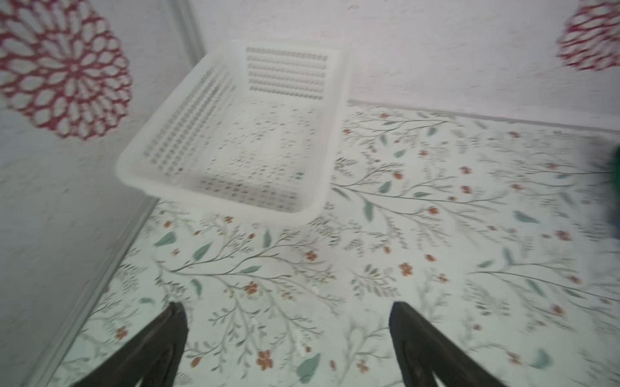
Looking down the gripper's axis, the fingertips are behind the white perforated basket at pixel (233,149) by 344 millimeters.
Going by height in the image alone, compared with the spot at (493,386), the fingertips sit higher.
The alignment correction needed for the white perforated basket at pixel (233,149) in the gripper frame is 108 millimeters to the left and 30 millimeters down.
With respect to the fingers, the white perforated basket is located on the left.
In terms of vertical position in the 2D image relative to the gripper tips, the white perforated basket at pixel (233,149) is further up.
